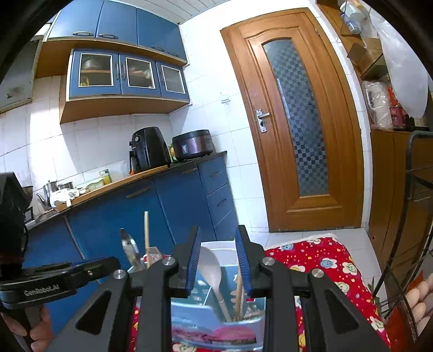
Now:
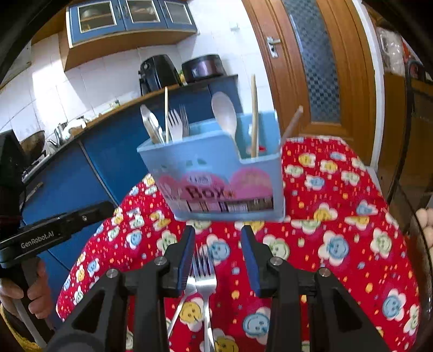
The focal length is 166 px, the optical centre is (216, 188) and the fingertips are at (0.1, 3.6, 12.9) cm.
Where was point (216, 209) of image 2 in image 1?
[200, 341]
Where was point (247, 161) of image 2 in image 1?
[230, 323]
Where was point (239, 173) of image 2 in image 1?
[222, 329]
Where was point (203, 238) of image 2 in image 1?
out of view
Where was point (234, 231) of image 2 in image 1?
out of view
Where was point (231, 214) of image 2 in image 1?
[215, 345]
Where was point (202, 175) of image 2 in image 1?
[186, 325]
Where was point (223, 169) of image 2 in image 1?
[207, 325]
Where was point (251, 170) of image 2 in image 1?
[234, 327]
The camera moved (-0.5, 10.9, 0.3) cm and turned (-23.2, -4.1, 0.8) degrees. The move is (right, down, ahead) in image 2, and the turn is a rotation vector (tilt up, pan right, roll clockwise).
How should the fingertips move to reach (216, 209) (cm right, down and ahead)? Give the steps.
Match in image 1: (200, 341)
Lens distortion: too large to triangulate
Estimated depth ≈ 23.4 cm
Right of the camera = (x - centre x) * depth / focal length = (216 - 216) * 23.4 / 166 = 0.0 cm
Down from the camera = (y - centre y) * depth / focal length = (209 - 188) * 23.4 / 166 = 3.0 cm
Offset = (right, down, depth) - fingertips = (0.0, 3.0, 23.4) - (0.1, 3.6, 12.9) = (-0.1, -0.6, 10.5) cm
If I closed now, would that point be between the fingertips? no
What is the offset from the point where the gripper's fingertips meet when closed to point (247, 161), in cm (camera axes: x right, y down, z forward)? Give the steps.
Match in image 1: (230, 323)
Lens distortion: too large to triangulate
Estimated depth ≈ 17.4 cm
Right of the camera = (x - centre x) * depth / focal length = (247 - 216) * 17.4 / 166 = 3.2 cm
Down from the camera = (y - centre y) * depth / focal length = (161 - 188) * 17.4 / 166 = -2.8 cm
Offset = (right, down, depth) - fingertips = (3.2, -2.8, 17.4) - (0.1, 3.6, 12.9) = (3.1, -6.4, 4.5) cm
If I closed now, would that point be between the fingertips? no
